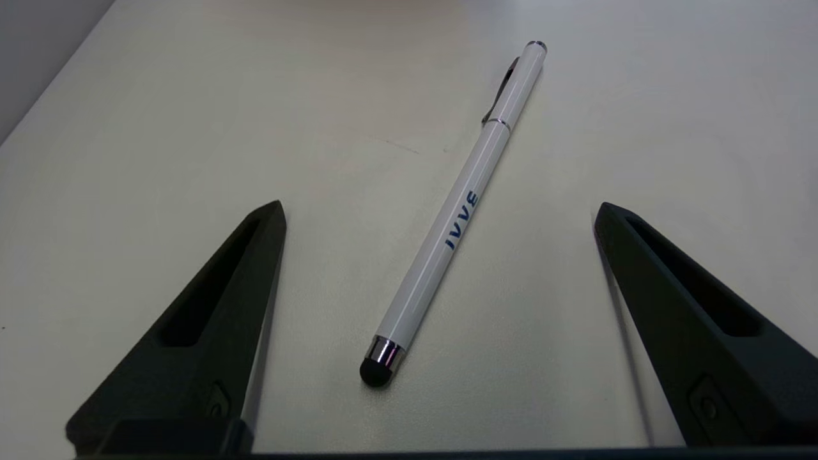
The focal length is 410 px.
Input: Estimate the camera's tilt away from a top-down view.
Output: 30°.
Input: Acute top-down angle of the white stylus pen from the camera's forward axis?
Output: 25°.
